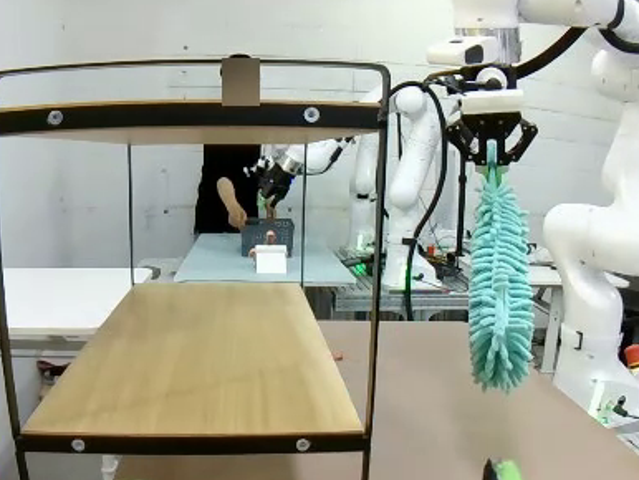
The point at (32, 240) or the point at (163, 451), farther from camera? Use a full sentence.
For the point at (32, 240) versus the point at (163, 451), the deeper object is the point at (32, 240).
Measure the straight-line distance from the point at (32, 240) to the point at (358, 283). No need to be exact. Use a full sentence.
The point at (32, 240) and the point at (358, 283) are 1.7 metres apart.
The point at (366, 50) is how far from the point at (413, 216)? No need to be exact. Use a full sentence.
A string stretched from the point at (413, 216) to the point at (366, 50) would measure 1.9 metres.
camera to the point at (358, 283) distance pls
No need to be exact. Use a full sentence.
The point at (358, 283) sits 2.2 metres from the camera.
